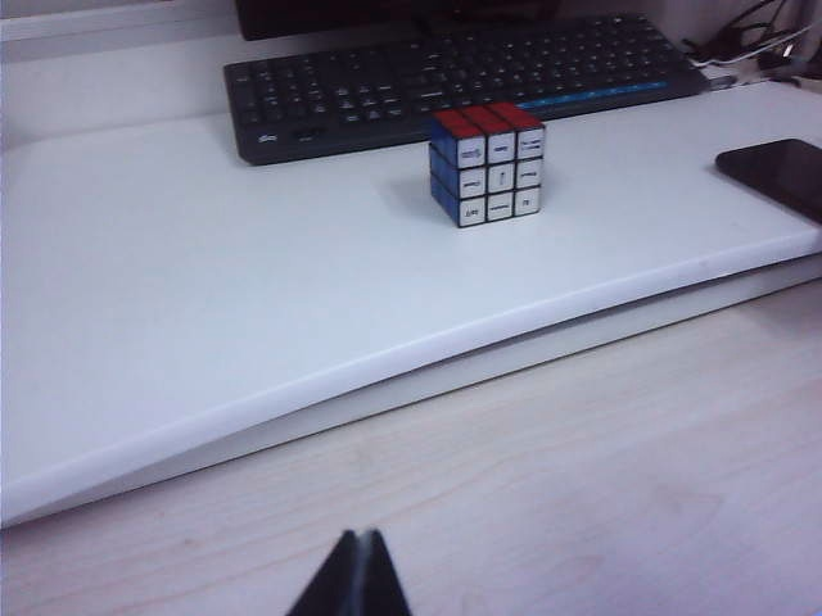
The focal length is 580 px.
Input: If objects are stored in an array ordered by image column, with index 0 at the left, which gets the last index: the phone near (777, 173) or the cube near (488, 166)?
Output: the phone
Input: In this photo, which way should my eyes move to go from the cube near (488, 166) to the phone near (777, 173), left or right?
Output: right
